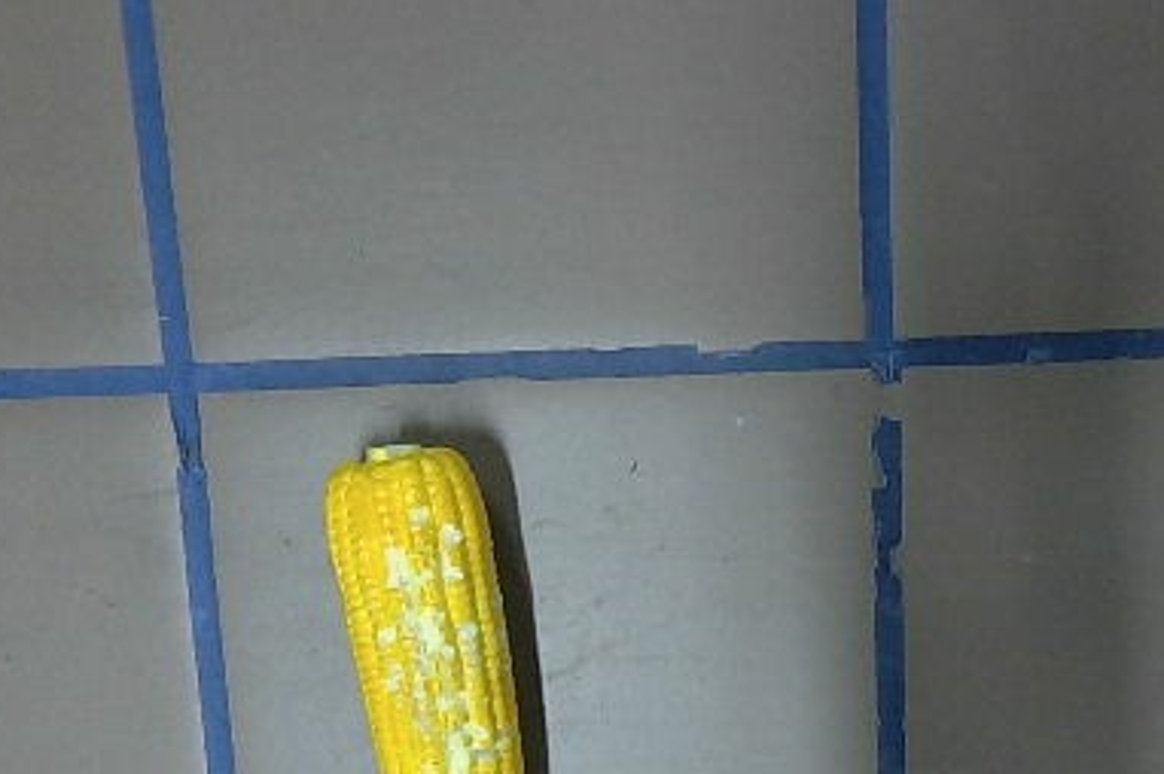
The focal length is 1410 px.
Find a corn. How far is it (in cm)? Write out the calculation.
Location: (403, 513)
Edge pixels: (369, 719), (513, 694)
Apparent size = √((513 − 369)² + (719 − 694)²) = 146 px
Physical size ≈ 4.8 cm
Distance from the camera = focal length × physical size ÷ apparent size = 1410 × 4.8 ÷ 146 = 46.4 cm
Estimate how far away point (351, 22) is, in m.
0.459
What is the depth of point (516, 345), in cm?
48.0
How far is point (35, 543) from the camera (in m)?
0.493
